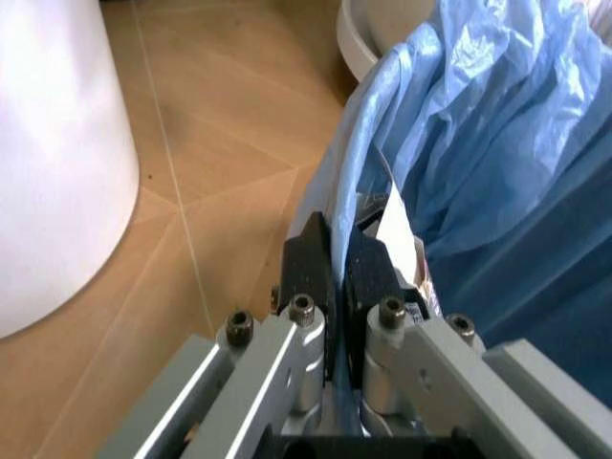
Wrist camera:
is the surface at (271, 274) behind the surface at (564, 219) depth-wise Yep
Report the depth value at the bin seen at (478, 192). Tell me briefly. That's 20.2 centimeters.
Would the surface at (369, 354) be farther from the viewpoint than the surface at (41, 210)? Nope
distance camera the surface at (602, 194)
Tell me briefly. I'd say 18.0 centimeters.
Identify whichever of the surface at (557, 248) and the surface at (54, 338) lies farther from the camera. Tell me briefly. Farther: the surface at (54, 338)
